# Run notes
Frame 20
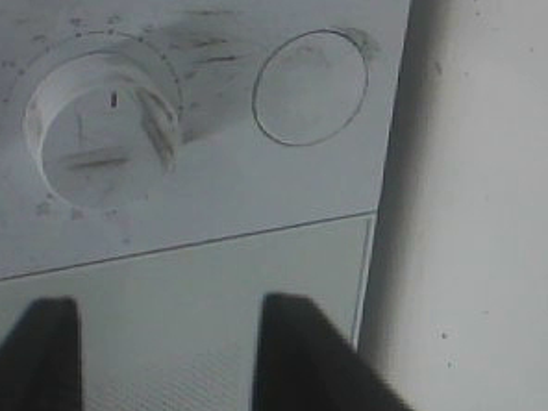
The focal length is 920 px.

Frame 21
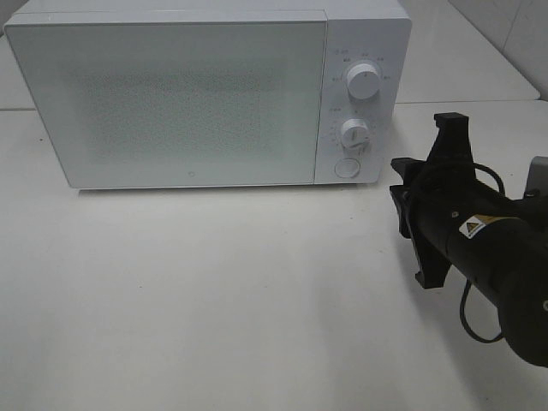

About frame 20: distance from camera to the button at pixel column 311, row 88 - 260 millimetres
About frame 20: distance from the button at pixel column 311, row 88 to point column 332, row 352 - 165 millimetres
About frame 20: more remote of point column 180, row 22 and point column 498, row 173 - Point column 498, row 173
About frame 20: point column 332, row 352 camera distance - 103 millimetres
